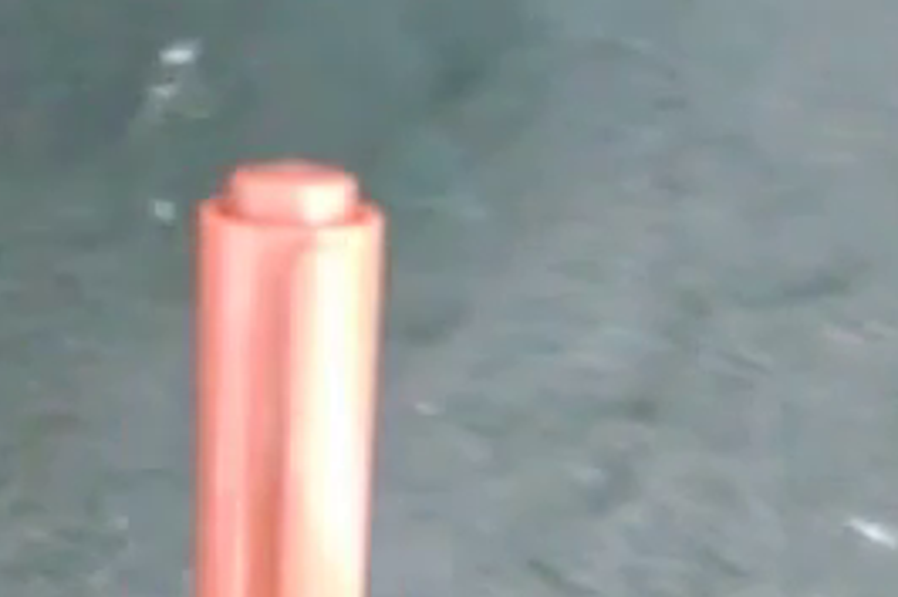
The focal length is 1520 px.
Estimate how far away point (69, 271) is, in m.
0.17
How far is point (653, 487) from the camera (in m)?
0.18
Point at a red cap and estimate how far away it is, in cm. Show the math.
Pixel: (288, 460)
Edge pixels: (198, 474), (370, 476)
Apparent span = sqrt((370 - 198)**2 + (476 - 474)**2) = 172 px
True span ~ 1.4 cm
Distance = focal length * true span / apparent span = 1520 * 1.4 / 172 = 12.4 cm
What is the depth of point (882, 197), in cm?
17.3
